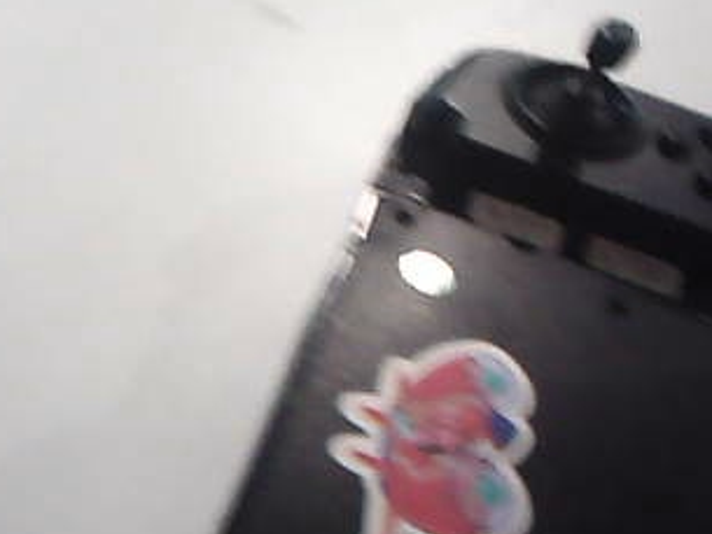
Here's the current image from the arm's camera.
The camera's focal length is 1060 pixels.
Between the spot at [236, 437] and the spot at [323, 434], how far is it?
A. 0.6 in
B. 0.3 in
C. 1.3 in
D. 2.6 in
C.
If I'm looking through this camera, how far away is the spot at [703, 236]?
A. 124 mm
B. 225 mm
B.
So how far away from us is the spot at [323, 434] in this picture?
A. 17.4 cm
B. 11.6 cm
A.
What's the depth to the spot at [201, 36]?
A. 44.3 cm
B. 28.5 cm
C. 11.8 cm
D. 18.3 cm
B.
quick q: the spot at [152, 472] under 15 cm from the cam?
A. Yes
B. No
B.
